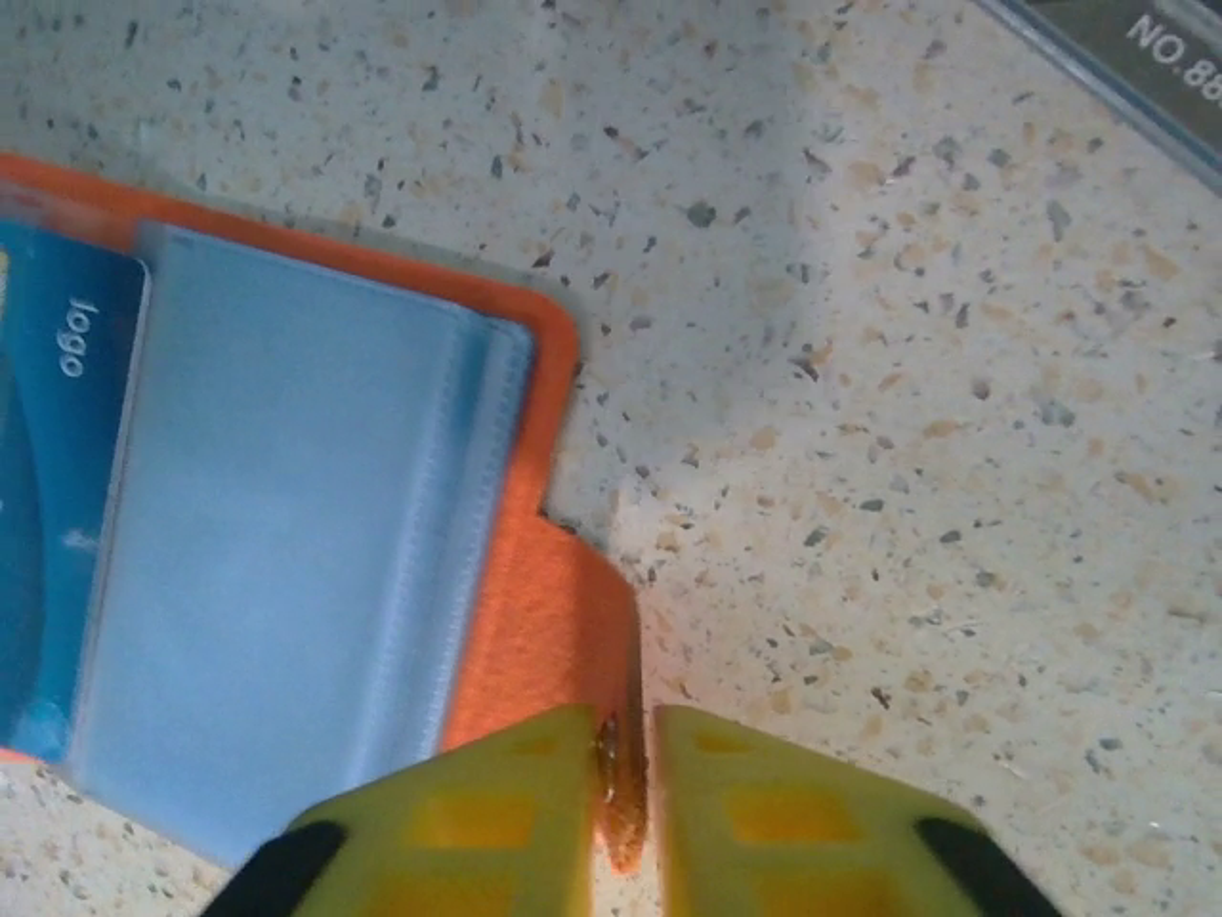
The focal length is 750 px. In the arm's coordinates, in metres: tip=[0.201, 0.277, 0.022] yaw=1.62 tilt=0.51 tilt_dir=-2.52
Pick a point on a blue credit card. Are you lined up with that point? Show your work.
Blue credit card: at (69, 295)
Spot straight below the gripper: (650, 709)
Error right in the picture ≈ -0.087 m
Error up in the picture ≈ 0.060 m
Picture right, in the arm's axes = (cos(yaw), sin(yaw)) = (cos(1.62), sin(1.62)) = (-0.049, 0.999)
Picture up, in the arm's axes = (-sin(yaw), cos(yaw)) = (-0.999, -0.049)
Move = error right × picture right + error up × picture up = -0.087 × (-0.049, 0.999) + 0.060 × (-0.999, -0.049) = (-0.056, -0.090) m
Target = tip + move = (0.201, 0.277) + (-0.056, -0.090) = (0.145, 0.187) m
Length of the move = √((-0.056)² + (-0.090)²) = 0.106 m
Lined up (within 0.02 m)? 0.106 ≥ 0.02, so no
